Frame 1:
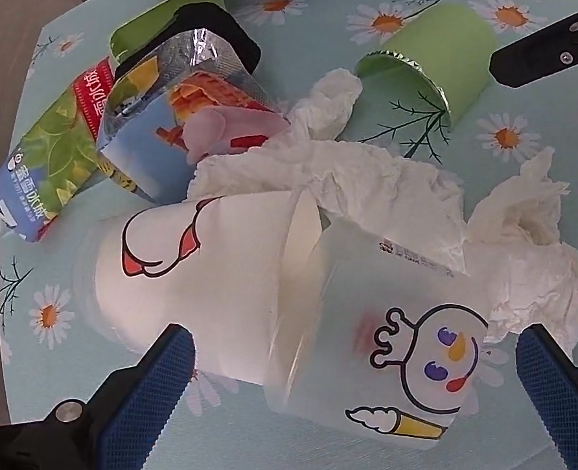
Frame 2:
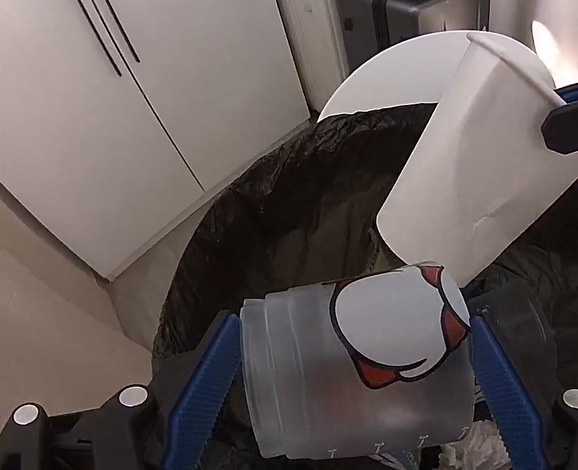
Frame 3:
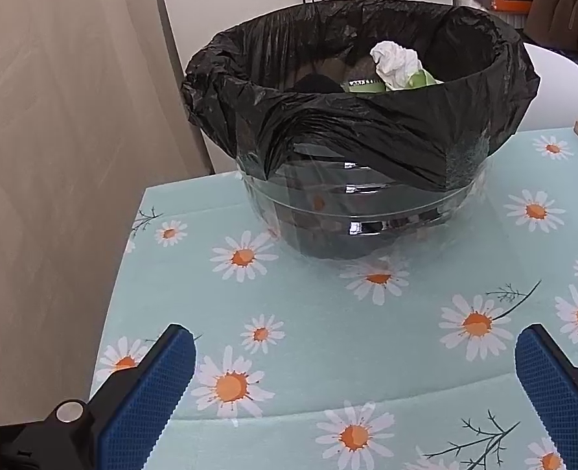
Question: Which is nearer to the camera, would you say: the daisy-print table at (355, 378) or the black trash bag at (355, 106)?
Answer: the black trash bag

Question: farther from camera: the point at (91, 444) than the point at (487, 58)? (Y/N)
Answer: N

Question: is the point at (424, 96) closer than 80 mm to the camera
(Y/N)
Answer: N

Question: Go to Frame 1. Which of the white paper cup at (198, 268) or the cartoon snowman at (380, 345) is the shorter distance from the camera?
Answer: the cartoon snowman

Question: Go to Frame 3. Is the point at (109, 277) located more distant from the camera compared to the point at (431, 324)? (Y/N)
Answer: Y

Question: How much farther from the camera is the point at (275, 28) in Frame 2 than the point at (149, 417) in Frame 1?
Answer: 1080 mm

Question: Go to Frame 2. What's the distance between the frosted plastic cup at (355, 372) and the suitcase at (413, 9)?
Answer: 923 mm

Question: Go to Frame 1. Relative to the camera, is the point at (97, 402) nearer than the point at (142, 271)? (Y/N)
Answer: Y

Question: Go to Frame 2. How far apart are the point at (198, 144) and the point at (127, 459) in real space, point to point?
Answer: 1305 mm

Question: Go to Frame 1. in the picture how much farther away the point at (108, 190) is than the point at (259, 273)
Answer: 110 mm

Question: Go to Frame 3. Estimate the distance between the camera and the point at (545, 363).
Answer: 82 mm

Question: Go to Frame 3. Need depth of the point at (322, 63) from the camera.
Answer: 409 mm

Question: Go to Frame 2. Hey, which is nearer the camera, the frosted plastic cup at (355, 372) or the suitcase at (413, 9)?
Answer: the frosted plastic cup

